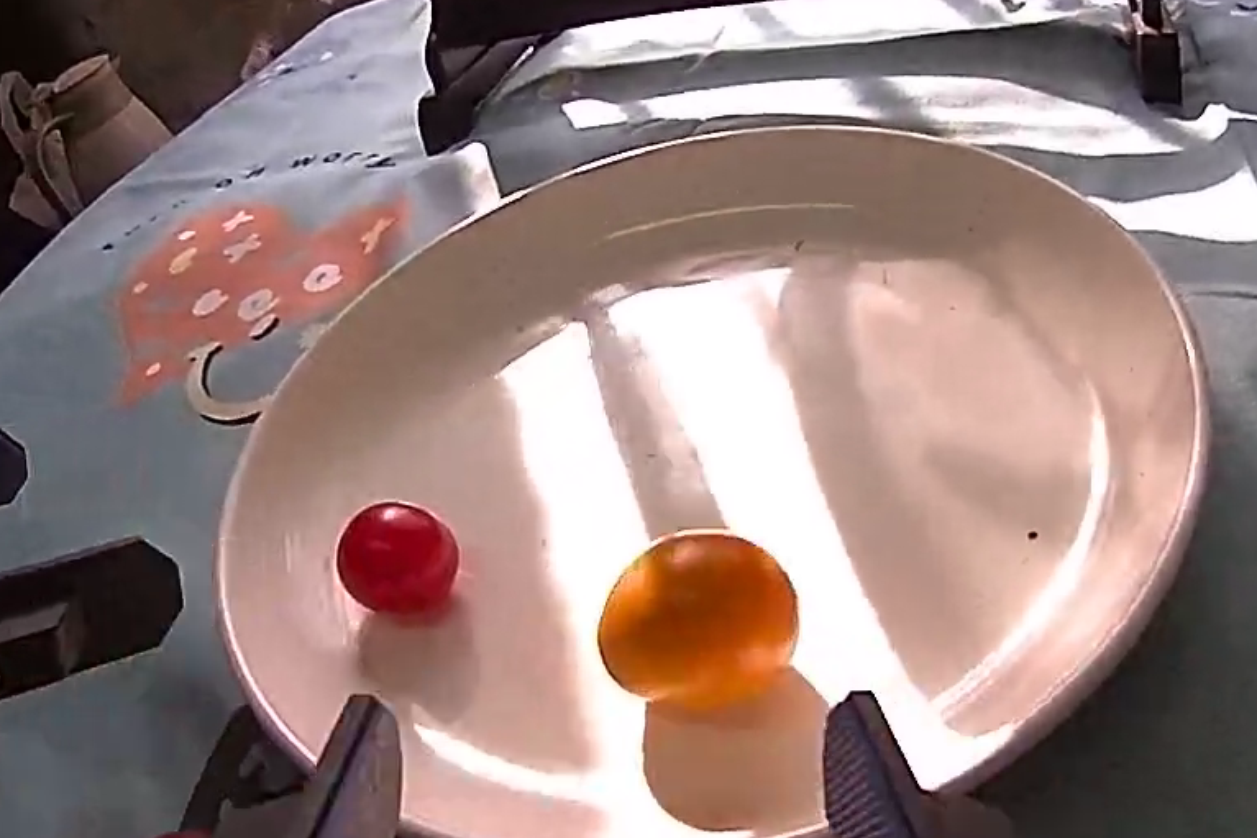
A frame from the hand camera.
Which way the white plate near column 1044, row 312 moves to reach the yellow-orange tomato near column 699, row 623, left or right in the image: left.
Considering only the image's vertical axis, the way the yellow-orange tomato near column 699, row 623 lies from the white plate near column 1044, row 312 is down.
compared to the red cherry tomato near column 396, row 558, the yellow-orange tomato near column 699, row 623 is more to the right in this shot.
